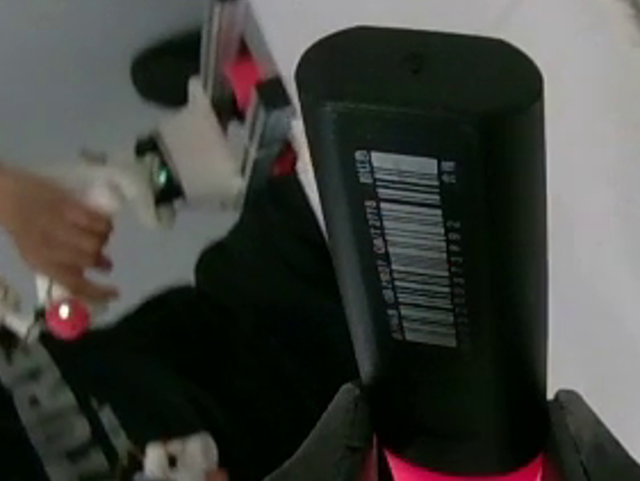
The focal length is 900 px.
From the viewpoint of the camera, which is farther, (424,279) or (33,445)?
(33,445)

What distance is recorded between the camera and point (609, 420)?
44.5 centimetres

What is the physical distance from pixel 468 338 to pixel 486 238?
1.8cm

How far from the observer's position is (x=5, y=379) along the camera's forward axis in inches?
43.90

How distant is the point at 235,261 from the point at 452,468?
1026mm

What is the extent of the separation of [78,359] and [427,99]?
3.657ft

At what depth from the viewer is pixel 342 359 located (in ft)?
3.569

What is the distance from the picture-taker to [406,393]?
0.398 ft

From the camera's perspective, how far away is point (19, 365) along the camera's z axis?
3.679 feet

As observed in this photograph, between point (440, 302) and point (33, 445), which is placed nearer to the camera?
point (440, 302)

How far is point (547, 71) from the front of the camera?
37.8cm

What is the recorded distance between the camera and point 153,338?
1178 millimetres

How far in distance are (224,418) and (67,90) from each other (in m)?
1.001

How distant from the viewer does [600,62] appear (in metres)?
0.338

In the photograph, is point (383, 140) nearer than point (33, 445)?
Yes

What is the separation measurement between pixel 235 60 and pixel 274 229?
227 mm

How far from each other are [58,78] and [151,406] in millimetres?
911

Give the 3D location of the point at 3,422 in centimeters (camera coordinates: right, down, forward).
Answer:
(-35.7, 21.1, 109.6)

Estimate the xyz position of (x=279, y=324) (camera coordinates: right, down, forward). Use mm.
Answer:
(-47, 105, 1131)

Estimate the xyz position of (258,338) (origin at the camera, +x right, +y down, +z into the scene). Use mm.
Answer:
(-73, 123, 1149)

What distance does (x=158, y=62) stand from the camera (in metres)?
1.895
